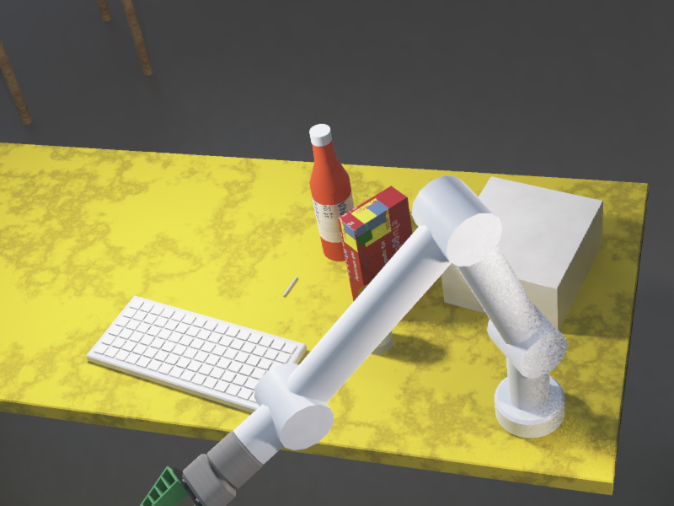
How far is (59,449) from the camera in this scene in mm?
2466

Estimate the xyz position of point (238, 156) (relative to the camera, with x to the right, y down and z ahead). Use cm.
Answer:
(-26.4, -25.7, 311.4)

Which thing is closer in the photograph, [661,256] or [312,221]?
[312,221]

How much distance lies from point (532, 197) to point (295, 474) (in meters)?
0.895

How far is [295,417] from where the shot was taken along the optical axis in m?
1.310

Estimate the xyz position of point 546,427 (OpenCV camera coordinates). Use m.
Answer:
(0.268, 0.224, 1.494)

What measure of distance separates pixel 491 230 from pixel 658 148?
70.68 inches

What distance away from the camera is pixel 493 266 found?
1.290 meters

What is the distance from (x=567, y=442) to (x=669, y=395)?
36.60 inches

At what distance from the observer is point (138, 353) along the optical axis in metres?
1.694

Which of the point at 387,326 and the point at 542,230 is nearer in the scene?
the point at 387,326

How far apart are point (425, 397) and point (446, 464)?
0.354ft

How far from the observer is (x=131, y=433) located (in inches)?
97.25

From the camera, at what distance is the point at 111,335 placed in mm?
1732

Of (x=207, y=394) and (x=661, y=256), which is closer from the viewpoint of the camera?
(x=207, y=394)

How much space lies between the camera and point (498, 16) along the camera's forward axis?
11.236 feet

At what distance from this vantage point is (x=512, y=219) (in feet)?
5.514
